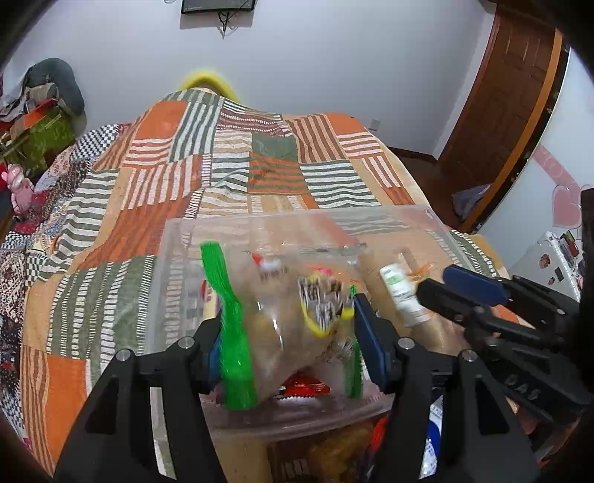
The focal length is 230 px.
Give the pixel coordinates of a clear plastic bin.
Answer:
(178, 252)

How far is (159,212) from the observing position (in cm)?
31.3

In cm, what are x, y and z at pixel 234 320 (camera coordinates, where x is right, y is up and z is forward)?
(-2.5, -3.2, 8.5)

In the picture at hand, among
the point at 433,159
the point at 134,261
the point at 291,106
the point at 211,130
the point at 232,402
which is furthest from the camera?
the point at 433,159

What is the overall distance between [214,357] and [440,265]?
0.879ft

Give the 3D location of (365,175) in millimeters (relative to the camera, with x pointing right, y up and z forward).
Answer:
(149, 143, 476)

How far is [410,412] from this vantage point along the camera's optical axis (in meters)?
0.042

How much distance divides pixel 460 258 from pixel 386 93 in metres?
1.648

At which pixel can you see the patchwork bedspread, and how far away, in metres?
(260, 167), 0.435 metres

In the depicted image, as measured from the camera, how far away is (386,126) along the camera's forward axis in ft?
5.308

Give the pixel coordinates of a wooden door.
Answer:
(501,93)

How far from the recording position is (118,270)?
7.81 inches

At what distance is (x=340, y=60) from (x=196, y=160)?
1313 millimetres

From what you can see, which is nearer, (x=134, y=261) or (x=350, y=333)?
(x=350, y=333)

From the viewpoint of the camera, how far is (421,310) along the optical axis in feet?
0.559

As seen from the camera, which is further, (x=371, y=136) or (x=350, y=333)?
(x=371, y=136)

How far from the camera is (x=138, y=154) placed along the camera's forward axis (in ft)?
1.320

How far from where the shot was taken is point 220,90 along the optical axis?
3.630 ft

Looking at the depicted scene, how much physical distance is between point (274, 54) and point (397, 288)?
143.0 cm

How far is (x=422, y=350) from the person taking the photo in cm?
6.9

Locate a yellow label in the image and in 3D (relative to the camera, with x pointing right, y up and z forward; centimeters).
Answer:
(323, 306), at (1.2, -3.0, 9.9)
